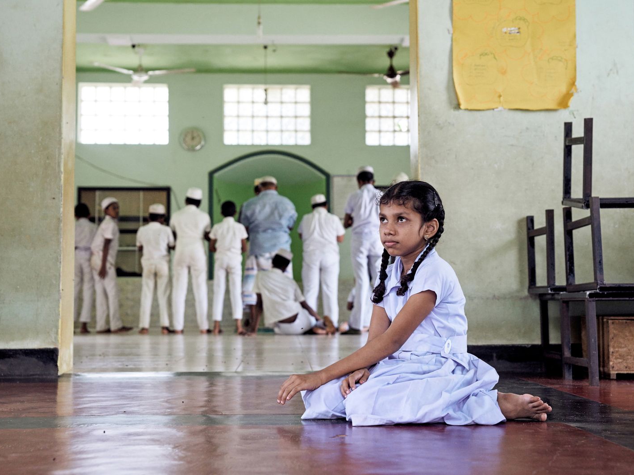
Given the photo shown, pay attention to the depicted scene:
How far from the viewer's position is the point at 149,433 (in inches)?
82.3

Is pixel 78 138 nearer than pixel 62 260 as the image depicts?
No

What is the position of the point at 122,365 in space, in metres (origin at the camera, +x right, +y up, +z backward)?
(-1.09, -0.72, -4.18)

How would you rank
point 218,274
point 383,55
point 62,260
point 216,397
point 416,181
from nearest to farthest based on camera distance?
point 416,181, point 216,397, point 62,260, point 218,274, point 383,55

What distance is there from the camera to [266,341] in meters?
6.66

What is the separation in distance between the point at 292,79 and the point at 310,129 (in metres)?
0.90

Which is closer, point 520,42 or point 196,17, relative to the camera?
point 520,42

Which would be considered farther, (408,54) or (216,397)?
(408,54)

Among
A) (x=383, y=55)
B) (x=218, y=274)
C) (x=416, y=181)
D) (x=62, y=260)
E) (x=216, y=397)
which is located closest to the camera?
(x=416, y=181)

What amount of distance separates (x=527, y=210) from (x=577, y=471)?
253 cm

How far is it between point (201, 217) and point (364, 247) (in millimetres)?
2209

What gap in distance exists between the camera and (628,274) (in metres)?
3.90

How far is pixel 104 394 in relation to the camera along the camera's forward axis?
3020mm

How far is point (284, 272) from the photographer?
8239mm

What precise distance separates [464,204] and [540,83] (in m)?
0.78

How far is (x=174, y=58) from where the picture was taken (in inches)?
460

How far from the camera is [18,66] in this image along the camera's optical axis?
3.90m

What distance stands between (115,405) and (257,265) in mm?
6014

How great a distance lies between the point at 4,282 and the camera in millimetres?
3821

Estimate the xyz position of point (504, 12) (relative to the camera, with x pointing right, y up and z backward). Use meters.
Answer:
(1.01, 1.21, -3.99)

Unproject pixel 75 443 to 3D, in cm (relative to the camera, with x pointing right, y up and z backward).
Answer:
(-63, -54, -195)

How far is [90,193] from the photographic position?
40.5 ft

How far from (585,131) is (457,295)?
1.43 m
